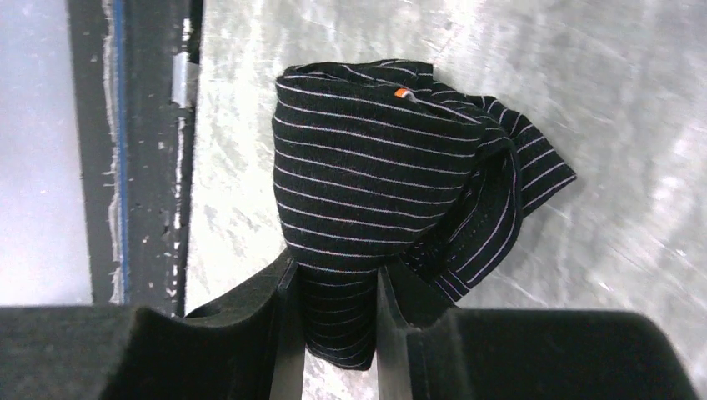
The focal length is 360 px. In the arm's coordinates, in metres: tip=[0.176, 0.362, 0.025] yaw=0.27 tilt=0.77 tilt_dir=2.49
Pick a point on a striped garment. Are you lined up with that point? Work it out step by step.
Striped garment: pixel (418, 168)
Where the gripper would land if lowered vertically: (366, 230)
Offset right in the picture: about 0.039 m
Offset up in the picture: about 0.039 m
Picture right, in the arm's axes = (cos(yaw), sin(yaw)) = (cos(0.27), sin(0.27)) = (0.964, 0.267)
Picture up, in the arm's axes = (-sin(yaw), cos(yaw)) = (-0.267, 0.964)
Move = offset right * picture right + offset up * picture up = 0.039 * (0.964, 0.267) + 0.039 * (-0.267, 0.964) = (0.027, 0.048) m
Goal = tip + move = (0.176, 0.362) + (0.027, 0.048) = (0.203, 0.410) m
Length of the move = sqrt(0.027^2 + 0.048^2) = 0.055 m
Lined up (within 0.02 m)? 0.055 >= 0.02, so no
